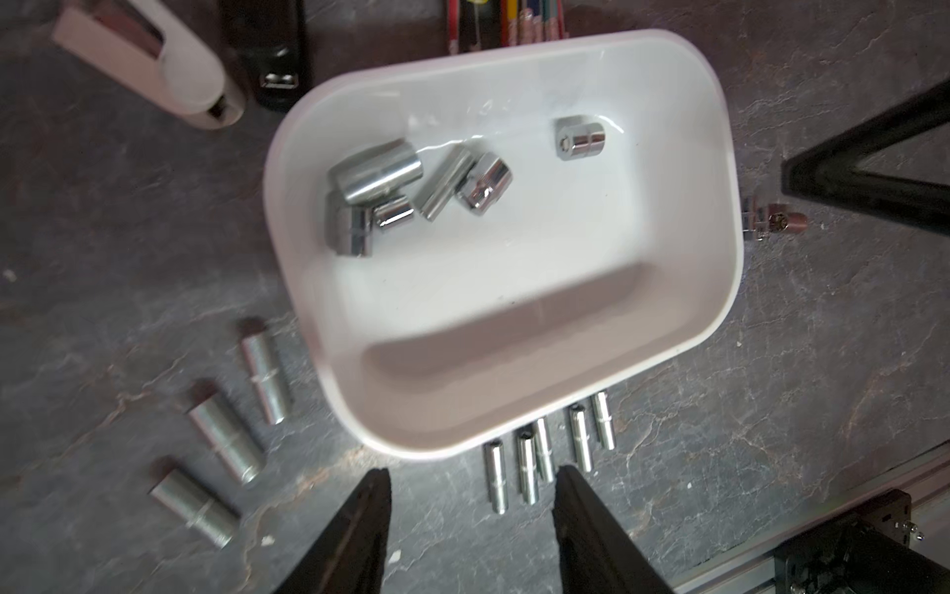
**In the horizontal range covered by the single socket at (579, 138) and the clustered sockets at (375, 172), is the clustered sockets at (375, 172) at the right or left end?**
Left.

**To drag the clustered sockets at (375, 172) away from the single socket at (579, 138), should I pull it rightward in the picture?**
No.

